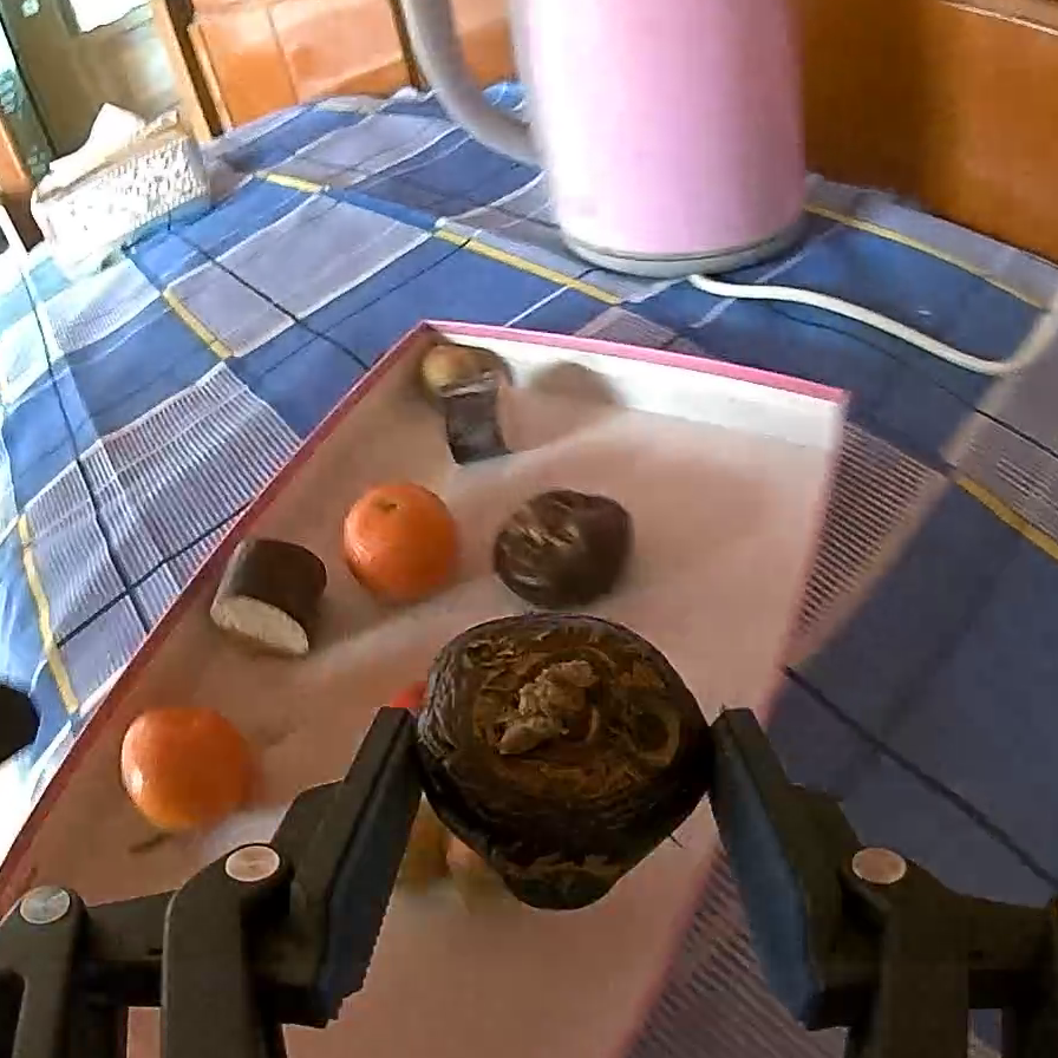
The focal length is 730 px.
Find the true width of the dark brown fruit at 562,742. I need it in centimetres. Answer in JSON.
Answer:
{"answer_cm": 4.6}
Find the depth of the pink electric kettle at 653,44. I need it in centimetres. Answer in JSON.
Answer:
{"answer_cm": 26.9}
